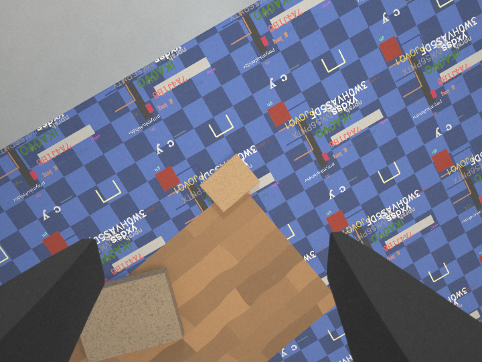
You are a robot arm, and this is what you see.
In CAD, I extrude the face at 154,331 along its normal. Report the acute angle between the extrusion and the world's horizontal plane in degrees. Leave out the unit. 90
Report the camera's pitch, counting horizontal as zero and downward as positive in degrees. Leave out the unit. 81
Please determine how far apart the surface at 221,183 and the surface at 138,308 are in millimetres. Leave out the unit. 187
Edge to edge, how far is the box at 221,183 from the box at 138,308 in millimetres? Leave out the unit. 103
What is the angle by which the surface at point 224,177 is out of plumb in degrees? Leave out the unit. 90
